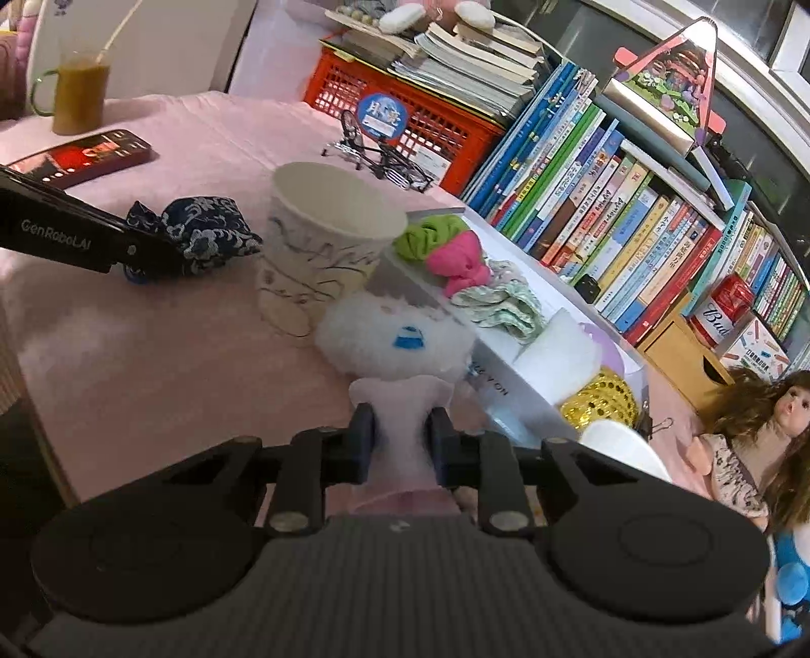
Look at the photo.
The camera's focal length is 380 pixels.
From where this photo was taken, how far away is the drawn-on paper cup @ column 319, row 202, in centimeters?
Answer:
20.1cm.
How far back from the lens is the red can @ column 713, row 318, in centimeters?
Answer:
40.3cm.
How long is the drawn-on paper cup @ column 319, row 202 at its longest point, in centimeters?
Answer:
9.5cm.
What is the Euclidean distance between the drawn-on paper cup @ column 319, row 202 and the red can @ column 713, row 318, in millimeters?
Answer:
535mm.
